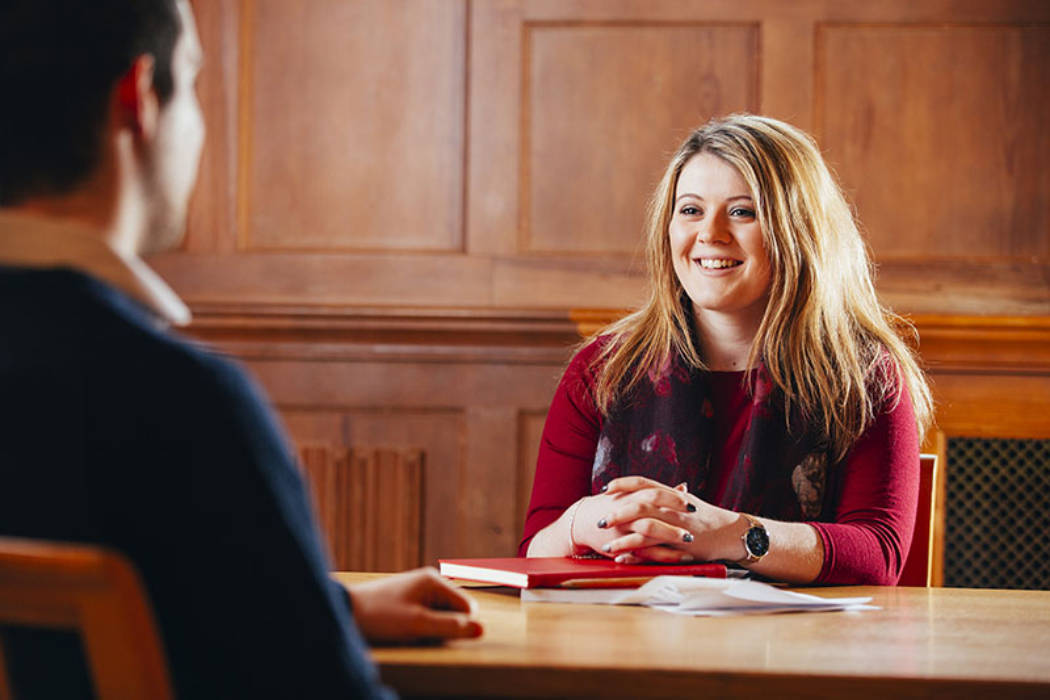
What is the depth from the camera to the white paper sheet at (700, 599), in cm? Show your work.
Opposite edges: (520, 595), (868, 597)
Actual span across the line of sight ~ 31.8 cm
Span in the image = sqrt((868 - 520)**2 + (597 - 595)**2) = 348 px
Focal length ~ 2240 px
Distance from the camera = focal length * actual span / span in the image = 2240 * 31.8 / 348 = 204.7 cm
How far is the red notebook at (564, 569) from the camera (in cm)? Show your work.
Opposite edges: (439, 571), (727, 571)
Actual span across the line of sight ~ 27.2 cm
Span in the image = 727 - 439 = 288 px
Distance from the camera = focal length * actual span / span in the image = 2240 * 27.2 / 288 = 211.6 cm
